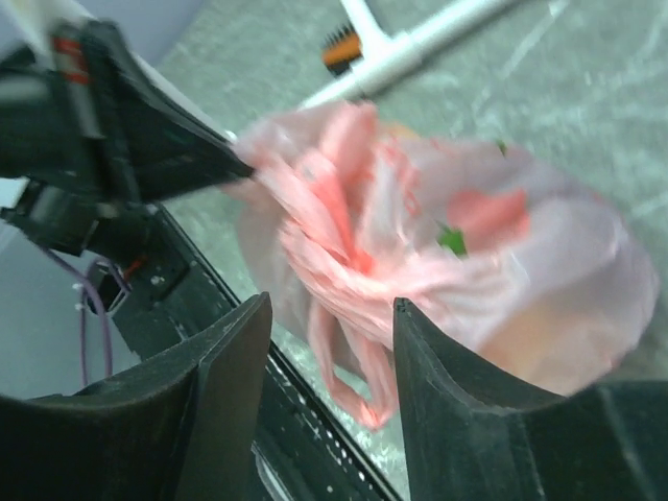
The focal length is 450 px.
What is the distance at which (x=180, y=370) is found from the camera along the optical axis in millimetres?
86

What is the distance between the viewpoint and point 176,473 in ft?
0.232

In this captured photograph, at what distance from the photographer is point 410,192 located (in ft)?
0.823

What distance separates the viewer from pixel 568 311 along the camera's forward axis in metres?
0.237

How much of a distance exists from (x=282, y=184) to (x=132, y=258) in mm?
351

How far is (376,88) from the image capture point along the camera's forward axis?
1.551 ft

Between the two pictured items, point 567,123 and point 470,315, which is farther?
point 567,123

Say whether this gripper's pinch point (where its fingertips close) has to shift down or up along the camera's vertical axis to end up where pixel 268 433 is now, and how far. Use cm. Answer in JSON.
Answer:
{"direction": "down", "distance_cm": 14.5}

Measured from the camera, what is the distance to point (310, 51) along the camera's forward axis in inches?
21.75

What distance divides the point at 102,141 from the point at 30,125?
0.035 meters

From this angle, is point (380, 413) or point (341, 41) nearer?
point (380, 413)

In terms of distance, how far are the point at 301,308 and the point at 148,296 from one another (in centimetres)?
31.3

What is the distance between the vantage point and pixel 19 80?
23.8 cm

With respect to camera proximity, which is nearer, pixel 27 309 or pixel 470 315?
pixel 470 315

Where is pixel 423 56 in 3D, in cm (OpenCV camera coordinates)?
(9.3, -20.2, 46.7)

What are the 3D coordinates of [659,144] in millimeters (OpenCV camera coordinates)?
(247, -81, 334)

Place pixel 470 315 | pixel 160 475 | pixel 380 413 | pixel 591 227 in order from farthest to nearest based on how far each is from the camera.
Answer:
pixel 380 413 > pixel 591 227 > pixel 470 315 > pixel 160 475

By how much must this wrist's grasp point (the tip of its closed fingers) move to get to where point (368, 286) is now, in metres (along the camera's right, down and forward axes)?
(0.019, 0.000, 0.080)

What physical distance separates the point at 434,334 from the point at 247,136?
0.796 ft

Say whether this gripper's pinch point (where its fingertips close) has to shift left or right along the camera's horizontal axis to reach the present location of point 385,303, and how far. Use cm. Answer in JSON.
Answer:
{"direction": "right", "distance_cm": 2.7}

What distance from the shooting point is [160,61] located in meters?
0.715

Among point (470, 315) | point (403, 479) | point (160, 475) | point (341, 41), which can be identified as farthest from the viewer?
point (341, 41)

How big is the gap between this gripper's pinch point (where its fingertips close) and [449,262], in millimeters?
98

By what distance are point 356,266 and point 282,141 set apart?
0.114m

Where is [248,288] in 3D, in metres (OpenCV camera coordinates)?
(-0.088, 0.039, 0.472)

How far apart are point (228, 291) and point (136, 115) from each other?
0.255 meters

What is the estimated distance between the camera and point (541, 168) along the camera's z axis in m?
0.295
